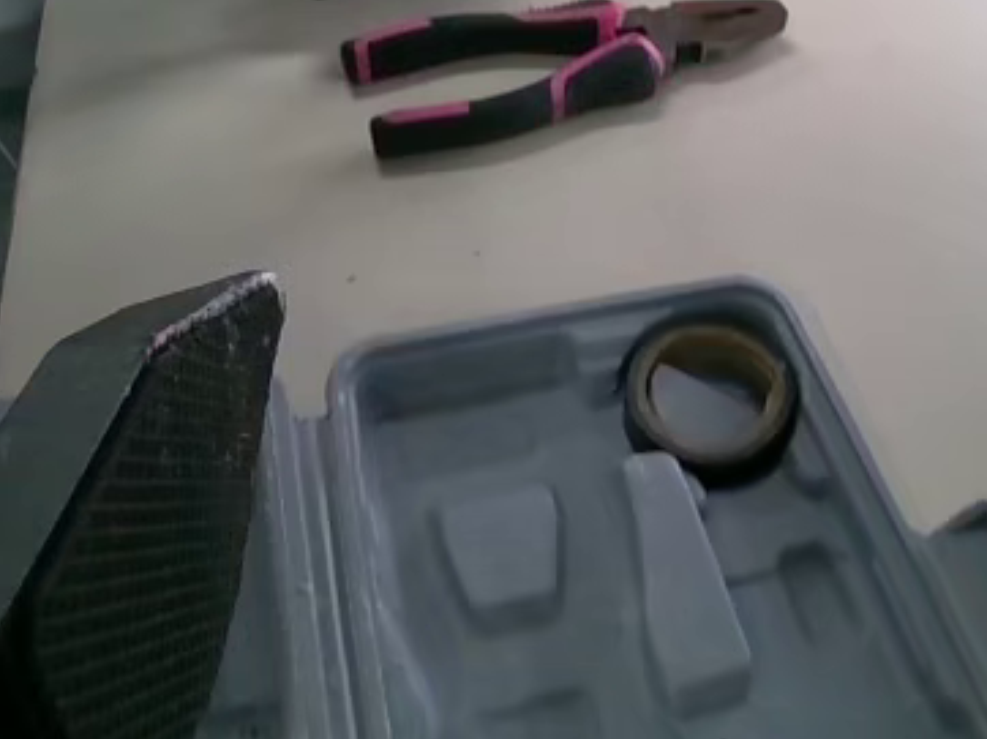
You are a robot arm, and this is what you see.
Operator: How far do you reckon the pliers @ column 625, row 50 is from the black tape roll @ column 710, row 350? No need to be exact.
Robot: I'd say 12 cm.
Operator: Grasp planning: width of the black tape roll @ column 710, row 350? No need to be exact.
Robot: Best guess: 4 cm.
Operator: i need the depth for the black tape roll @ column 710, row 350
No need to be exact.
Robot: I'd estimate 28 cm.
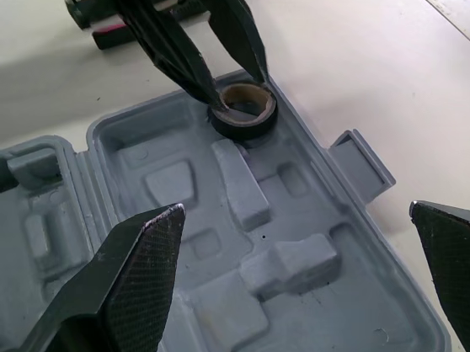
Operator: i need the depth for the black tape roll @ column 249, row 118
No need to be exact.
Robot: I'd estimate 21 cm.
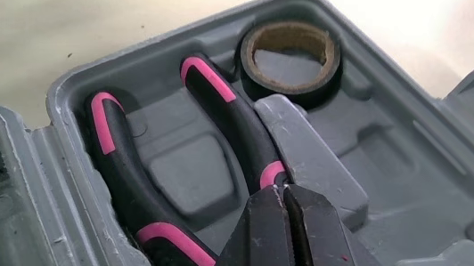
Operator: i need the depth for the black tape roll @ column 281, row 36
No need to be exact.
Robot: I'd estimate 15 cm.
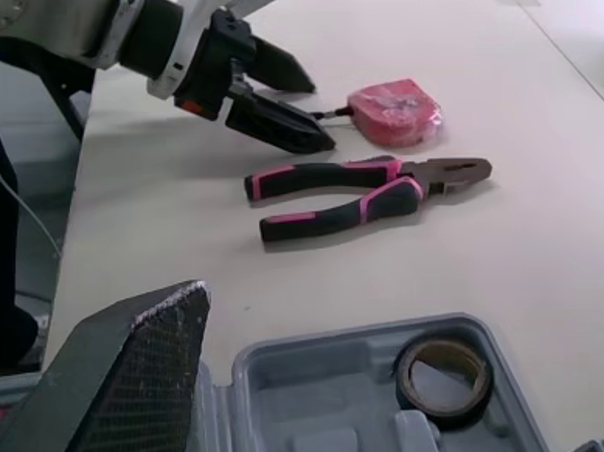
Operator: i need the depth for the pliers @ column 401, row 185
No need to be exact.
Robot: I'd estimate 36 cm.
